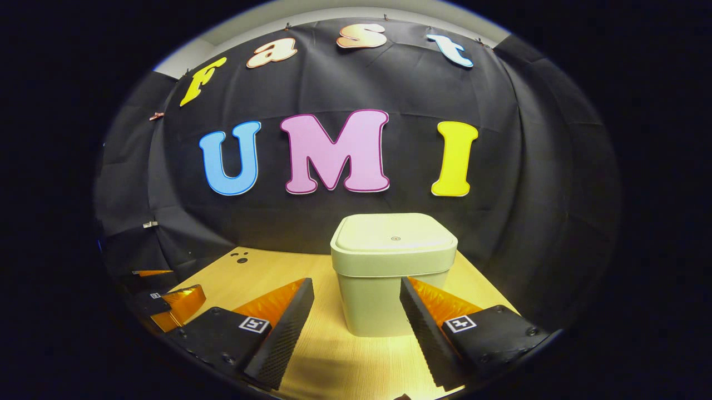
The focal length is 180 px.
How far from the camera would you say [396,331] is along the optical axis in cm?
26.7

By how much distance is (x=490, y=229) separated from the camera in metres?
0.62

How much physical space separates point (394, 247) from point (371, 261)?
3.7 cm

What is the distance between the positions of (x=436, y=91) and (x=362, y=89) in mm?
250

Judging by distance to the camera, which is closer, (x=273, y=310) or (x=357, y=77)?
(x=273, y=310)

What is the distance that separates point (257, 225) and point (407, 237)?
65.4 centimetres

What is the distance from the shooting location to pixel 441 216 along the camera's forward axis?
2.034 ft

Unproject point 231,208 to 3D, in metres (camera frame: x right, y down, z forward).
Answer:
(-0.532, 0.014, 0.636)

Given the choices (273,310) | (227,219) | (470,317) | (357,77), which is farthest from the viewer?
(227,219)

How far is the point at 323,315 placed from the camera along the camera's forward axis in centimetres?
39.3

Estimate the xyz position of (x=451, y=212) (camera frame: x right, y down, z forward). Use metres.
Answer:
(0.361, 0.029, 0.610)

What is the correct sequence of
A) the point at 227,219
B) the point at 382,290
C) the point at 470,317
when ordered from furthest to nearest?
1. the point at 227,219
2. the point at 382,290
3. the point at 470,317

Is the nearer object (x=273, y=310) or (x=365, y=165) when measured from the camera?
(x=273, y=310)

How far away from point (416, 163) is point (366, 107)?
0.26 metres

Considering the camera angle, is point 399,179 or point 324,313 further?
point 399,179

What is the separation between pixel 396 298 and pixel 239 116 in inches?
30.03

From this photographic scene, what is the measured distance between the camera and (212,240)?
0.73 meters

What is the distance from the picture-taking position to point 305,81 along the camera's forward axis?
44.3 cm

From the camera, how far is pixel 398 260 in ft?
0.73

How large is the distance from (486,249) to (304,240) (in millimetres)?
841

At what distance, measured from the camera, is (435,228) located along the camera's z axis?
0.30m

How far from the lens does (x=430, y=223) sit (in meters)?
0.33

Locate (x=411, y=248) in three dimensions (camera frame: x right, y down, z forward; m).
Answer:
(0.075, 0.065, 0.229)
